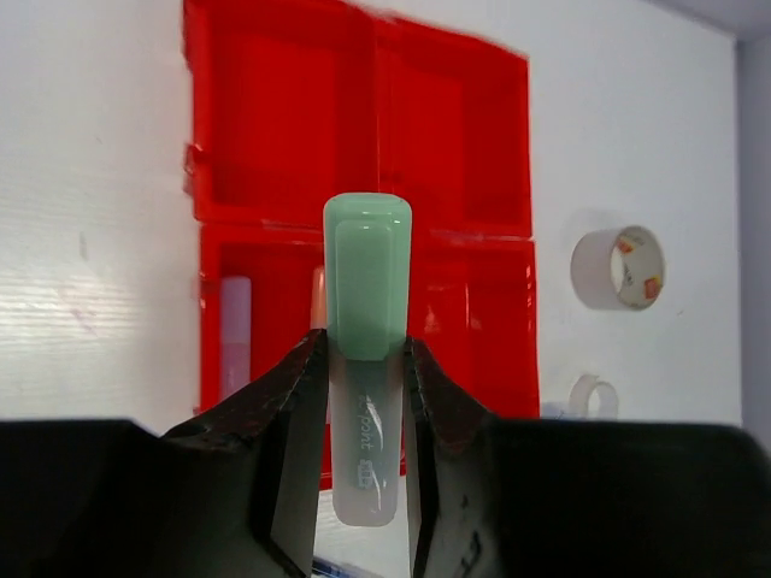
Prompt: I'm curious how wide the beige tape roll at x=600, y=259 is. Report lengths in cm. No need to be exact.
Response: 10cm

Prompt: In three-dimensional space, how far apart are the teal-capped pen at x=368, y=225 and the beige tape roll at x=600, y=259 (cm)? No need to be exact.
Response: 39cm

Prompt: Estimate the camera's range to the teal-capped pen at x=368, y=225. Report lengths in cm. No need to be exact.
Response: 13cm

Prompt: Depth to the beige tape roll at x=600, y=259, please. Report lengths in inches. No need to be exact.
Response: 18in

